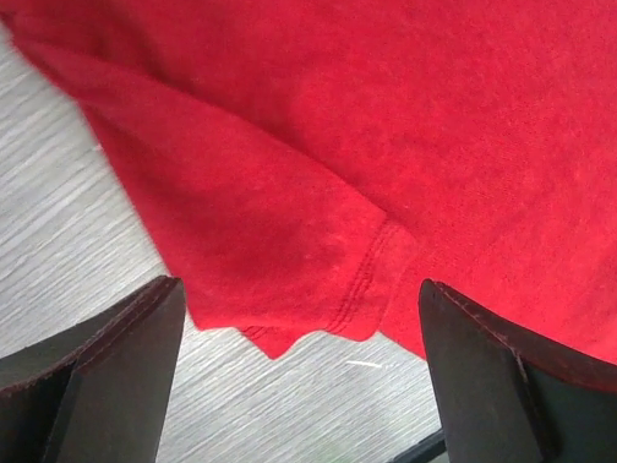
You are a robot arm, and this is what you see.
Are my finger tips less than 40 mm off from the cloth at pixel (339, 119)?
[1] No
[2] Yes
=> 1
